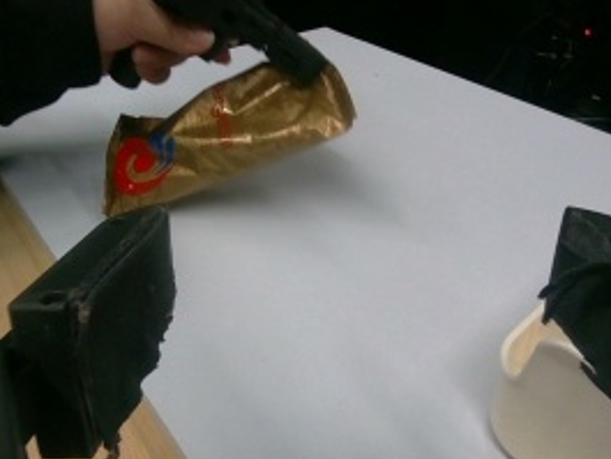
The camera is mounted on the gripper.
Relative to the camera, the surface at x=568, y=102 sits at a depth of 74.5 inches.
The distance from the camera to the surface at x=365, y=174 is 16.8 inches.
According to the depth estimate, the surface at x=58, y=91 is 13.8 inches from the camera.
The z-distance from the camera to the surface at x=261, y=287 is 12.5 inches.
